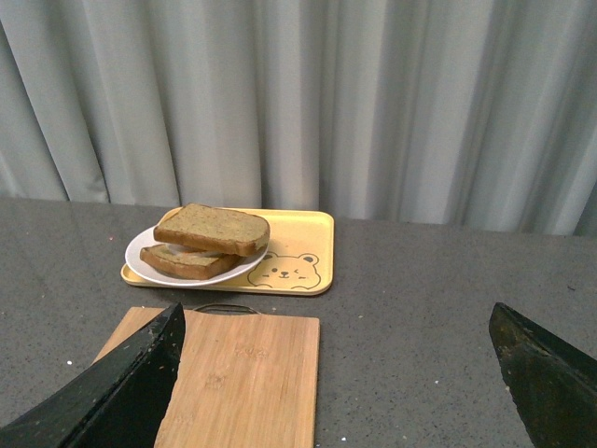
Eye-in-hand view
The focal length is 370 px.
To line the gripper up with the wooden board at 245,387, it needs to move 6 cm left.
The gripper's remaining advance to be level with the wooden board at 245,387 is 16 cm.
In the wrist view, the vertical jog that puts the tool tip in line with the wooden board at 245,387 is 25 cm down.
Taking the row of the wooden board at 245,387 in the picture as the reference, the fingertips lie above it.
